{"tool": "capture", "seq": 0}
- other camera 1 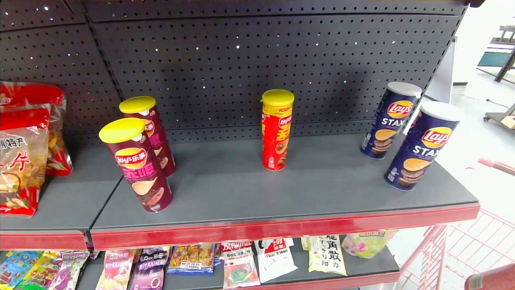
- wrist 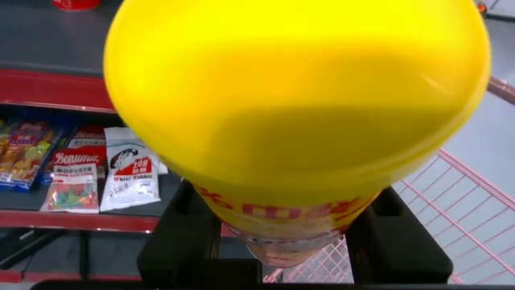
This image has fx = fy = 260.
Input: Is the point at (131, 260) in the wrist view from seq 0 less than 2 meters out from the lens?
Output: Yes
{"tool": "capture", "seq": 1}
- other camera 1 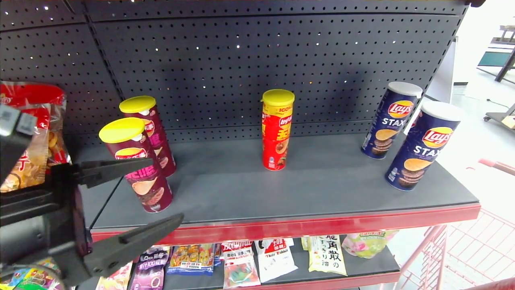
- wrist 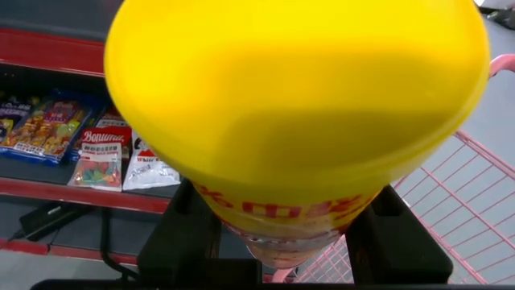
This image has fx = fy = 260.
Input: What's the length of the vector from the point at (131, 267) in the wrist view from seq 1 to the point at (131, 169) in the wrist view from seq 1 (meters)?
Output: 0.519 meters
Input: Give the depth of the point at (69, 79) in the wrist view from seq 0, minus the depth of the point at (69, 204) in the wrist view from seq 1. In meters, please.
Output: -0.682 meters
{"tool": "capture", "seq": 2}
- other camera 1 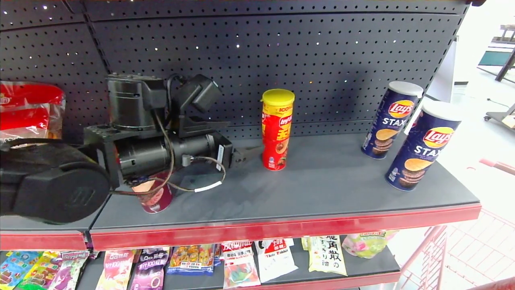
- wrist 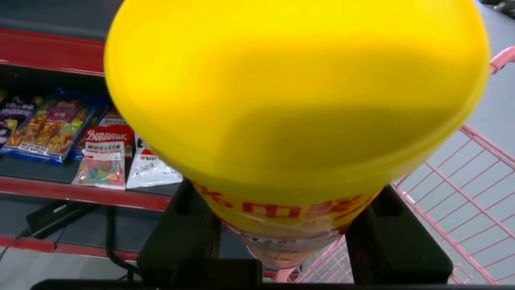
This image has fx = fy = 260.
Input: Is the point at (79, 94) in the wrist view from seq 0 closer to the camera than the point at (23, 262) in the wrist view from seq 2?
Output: Yes
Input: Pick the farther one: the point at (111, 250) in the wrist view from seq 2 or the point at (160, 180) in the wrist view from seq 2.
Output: The point at (111, 250) in the wrist view from seq 2
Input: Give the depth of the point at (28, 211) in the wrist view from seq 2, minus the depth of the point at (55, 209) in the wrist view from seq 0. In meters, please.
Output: 0.348 meters
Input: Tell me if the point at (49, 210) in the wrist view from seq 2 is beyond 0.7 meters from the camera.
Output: Yes
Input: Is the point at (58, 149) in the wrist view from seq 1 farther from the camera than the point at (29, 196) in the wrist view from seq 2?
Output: No
